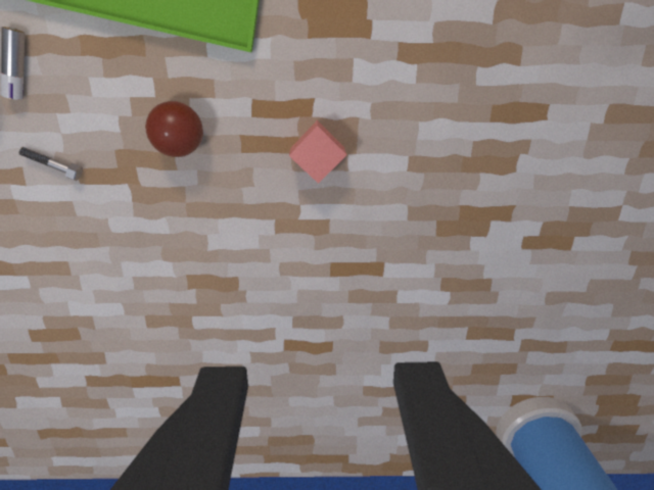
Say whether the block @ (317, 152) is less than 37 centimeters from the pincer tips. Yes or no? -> yes
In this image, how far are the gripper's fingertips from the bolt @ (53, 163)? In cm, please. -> about 36 centimeters
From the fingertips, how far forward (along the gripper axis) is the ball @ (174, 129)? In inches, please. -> about 10 inches
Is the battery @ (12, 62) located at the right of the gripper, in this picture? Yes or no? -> no
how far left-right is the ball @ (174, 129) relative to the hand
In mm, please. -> left: 105 millimeters
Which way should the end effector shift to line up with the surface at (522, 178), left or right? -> right
